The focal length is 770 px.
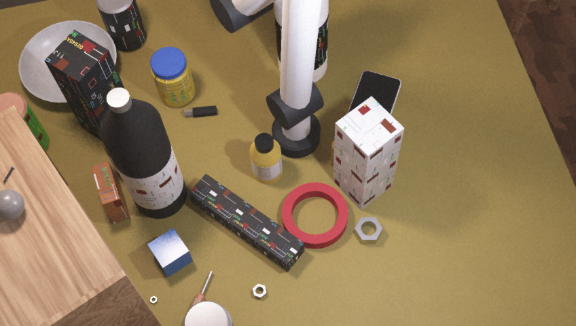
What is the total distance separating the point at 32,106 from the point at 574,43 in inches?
68.04

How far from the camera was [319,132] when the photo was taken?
1294 mm

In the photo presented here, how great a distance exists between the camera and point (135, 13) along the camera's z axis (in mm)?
1347

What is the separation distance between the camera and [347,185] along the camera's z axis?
4.072 ft

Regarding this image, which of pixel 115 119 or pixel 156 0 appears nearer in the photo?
pixel 115 119

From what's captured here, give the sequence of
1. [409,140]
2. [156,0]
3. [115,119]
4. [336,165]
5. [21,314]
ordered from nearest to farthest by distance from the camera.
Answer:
[21,314] < [115,119] < [336,165] < [409,140] < [156,0]

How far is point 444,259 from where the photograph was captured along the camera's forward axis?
1.221m

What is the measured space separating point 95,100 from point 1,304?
1.244 feet

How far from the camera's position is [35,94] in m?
1.337

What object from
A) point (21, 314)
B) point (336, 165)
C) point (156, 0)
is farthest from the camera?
point (156, 0)

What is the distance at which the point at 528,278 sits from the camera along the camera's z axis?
1203mm

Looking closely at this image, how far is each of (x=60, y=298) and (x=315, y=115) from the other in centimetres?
57.3

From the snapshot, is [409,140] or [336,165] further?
[409,140]

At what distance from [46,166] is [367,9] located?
2.273 feet

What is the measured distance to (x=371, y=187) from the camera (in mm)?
1208

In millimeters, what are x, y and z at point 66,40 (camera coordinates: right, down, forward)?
(-337, -187, 1174)

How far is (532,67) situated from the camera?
2379 mm

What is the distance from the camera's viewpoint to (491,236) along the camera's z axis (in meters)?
1.236

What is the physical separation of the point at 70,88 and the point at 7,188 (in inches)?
9.20

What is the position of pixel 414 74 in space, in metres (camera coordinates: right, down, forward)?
(0.226, -0.158, 1.377)

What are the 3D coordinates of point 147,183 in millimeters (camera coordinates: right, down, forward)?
(-208, 30, 1145)

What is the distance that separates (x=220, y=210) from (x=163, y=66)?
0.849 feet
